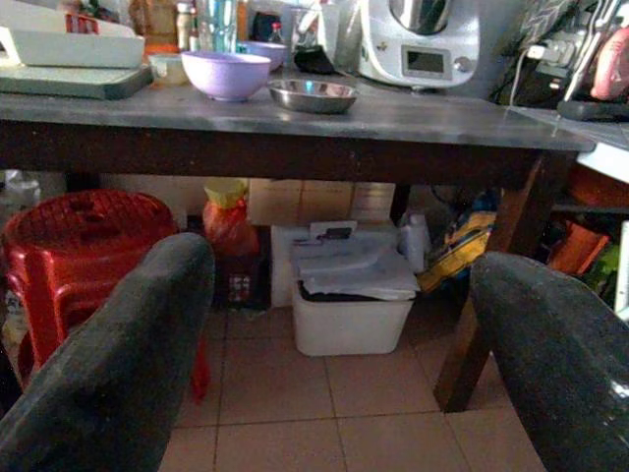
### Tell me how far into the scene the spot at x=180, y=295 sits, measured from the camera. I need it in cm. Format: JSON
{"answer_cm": 7.8}

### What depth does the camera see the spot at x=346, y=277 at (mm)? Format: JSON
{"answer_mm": 1027}

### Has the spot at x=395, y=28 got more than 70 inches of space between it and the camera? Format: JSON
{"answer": false}

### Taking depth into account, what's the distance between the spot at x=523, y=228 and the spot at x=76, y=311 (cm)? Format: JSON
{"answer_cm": 80.4}

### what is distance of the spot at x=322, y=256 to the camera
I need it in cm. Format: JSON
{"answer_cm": 108.0}

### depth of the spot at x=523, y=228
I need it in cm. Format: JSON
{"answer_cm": 71.4}

